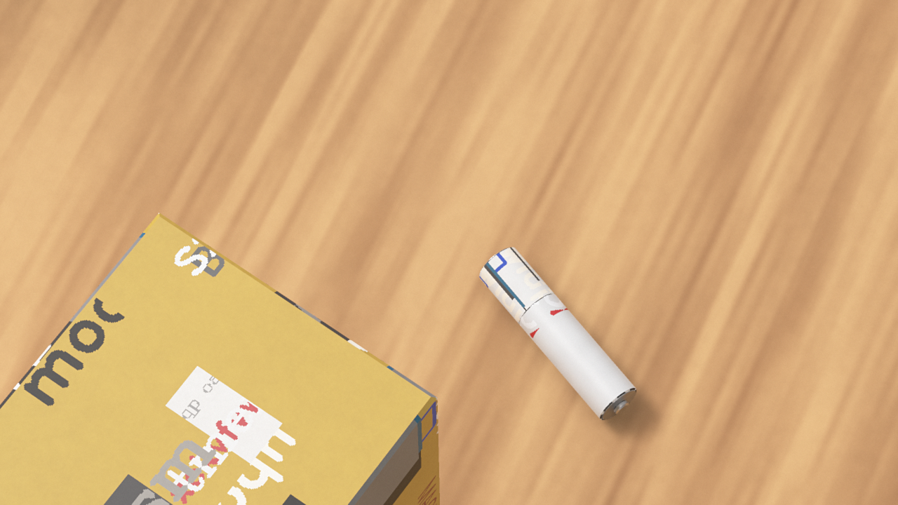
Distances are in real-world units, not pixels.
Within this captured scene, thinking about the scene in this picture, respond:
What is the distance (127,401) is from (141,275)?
23 millimetres

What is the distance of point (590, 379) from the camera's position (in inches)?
28.85

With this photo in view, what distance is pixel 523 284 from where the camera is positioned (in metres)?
0.742

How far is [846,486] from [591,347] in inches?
2.51

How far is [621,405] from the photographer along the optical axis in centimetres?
73.3

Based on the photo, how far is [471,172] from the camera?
0.765m

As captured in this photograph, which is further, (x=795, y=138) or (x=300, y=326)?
(x=795, y=138)

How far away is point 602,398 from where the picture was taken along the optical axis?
0.731 m

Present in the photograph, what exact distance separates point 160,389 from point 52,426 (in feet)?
0.063

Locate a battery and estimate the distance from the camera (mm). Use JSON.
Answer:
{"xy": [558, 333], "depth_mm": 737}

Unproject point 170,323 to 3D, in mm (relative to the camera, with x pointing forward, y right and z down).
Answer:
(571, -48, 12)

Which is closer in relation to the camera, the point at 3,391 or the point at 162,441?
the point at 162,441

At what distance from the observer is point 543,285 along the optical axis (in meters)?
0.743

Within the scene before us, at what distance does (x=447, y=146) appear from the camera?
2.518ft

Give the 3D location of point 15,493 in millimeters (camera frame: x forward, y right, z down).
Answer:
(559, -73, 41)

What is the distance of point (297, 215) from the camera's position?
0.761 metres

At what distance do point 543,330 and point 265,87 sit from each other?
9.2cm

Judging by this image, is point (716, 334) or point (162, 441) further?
point (716, 334)
